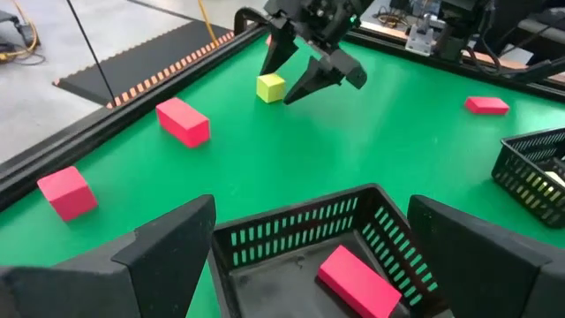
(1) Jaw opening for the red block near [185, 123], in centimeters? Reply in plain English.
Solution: A gripper closing on the red block near [185, 123] needs an opening of about 3.9 cm.
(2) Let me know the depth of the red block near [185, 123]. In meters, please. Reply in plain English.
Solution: From the viewpoint of this photo, the red block near [185, 123] is 0.325 m away.
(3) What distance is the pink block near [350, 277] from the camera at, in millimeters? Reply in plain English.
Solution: The distance from the camera to the pink block near [350, 277] is 229 mm.
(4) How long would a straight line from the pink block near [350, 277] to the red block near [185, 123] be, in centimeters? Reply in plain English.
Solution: The straight-line distance between the pink block near [350, 277] and the red block near [185, 123] is 23.5 cm.
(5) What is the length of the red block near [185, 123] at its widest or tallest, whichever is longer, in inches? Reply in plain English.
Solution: Taking its longest dimension, the red block near [185, 123] measures about 2.8 in.
